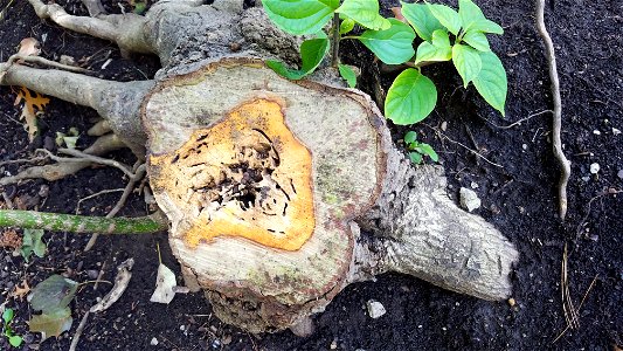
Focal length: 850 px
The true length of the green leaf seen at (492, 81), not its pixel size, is 80 millimeters.
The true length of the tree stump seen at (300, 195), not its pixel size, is 430 millimeters.
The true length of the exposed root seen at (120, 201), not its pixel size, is 146 millimeters.
